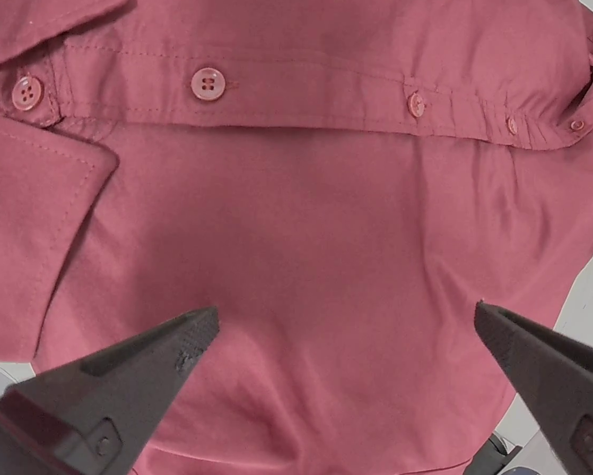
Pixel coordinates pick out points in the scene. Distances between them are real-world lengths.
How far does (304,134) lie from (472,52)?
0.108m

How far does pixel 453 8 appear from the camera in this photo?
89 mm

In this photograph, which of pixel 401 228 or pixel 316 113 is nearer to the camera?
pixel 316 113

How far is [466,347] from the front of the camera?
0.553 ft

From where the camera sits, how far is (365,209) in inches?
4.61

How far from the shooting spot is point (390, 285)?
0.129 metres

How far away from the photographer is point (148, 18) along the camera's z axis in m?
0.068

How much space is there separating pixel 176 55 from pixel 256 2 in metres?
0.034

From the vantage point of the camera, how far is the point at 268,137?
9.6 centimetres

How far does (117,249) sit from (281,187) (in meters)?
0.062

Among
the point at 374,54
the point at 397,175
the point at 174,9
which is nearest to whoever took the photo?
the point at 174,9

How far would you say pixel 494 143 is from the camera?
133 millimetres

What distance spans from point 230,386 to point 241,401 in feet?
0.036

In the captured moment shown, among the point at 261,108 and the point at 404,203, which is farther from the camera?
the point at 404,203

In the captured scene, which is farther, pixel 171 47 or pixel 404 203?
pixel 404 203

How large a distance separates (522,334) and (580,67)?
10.14 inches

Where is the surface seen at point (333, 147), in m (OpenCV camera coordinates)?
(0.015, -0.036, 0.105)

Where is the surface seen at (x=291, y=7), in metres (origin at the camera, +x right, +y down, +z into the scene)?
(-0.005, -0.083, 0.077)

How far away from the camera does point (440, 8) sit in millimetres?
88

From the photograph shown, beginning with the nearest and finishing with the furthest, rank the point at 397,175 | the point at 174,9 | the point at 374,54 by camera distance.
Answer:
1. the point at 174,9
2. the point at 374,54
3. the point at 397,175

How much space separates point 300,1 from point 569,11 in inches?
8.54

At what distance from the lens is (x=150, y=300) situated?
9.5cm

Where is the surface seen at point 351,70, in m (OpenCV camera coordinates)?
(0.021, -0.066, 0.094)
